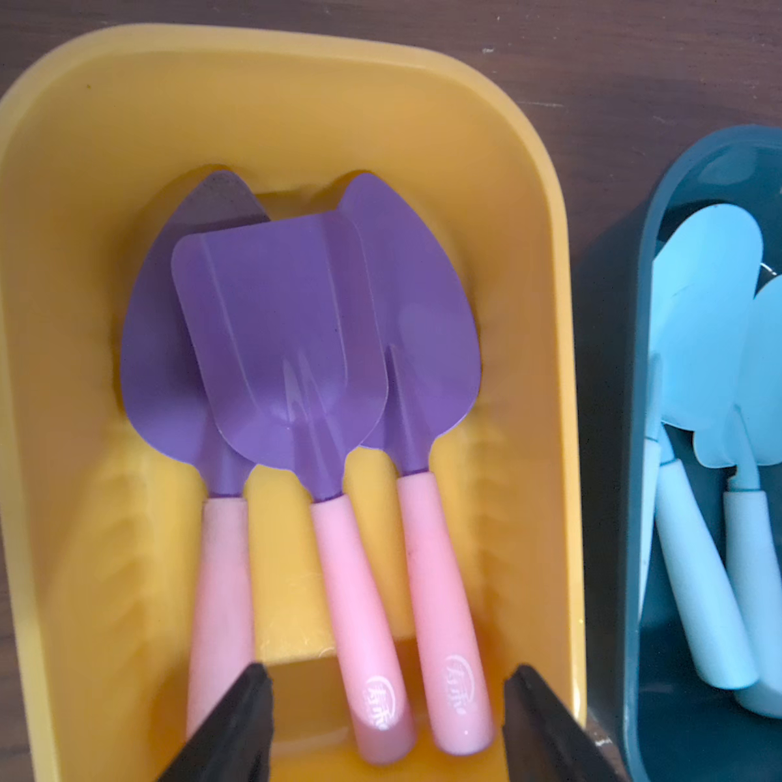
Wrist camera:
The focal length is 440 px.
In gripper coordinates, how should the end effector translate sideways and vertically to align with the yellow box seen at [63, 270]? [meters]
Shift 0.098 m to the left and 0.063 m up.
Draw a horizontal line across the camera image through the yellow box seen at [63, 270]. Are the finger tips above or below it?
The finger tips appear below the yellow box seen at [63, 270] in the camera image.
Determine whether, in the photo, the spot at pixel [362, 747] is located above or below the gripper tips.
The spot at pixel [362, 747] appears below the gripper tips in the photo.
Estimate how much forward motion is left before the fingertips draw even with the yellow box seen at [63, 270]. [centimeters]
About 7.5 cm, forward only.
